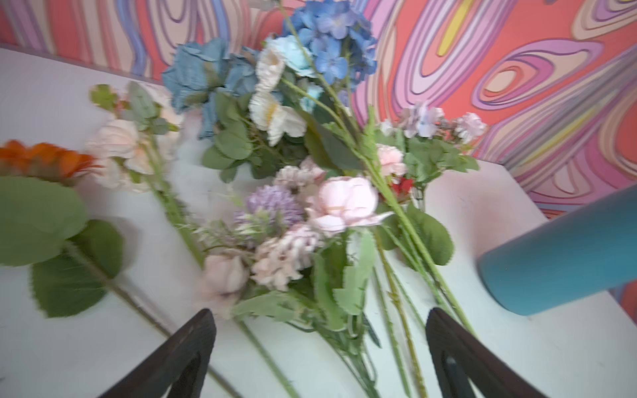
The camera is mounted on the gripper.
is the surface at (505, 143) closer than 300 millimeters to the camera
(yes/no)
no
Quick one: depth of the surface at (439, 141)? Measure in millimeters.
316 millimeters
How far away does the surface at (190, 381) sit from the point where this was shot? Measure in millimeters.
80 millimeters
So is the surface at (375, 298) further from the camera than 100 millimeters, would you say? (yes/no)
yes
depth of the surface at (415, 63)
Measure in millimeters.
460 millimeters
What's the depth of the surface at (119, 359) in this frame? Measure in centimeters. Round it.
18 centimeters
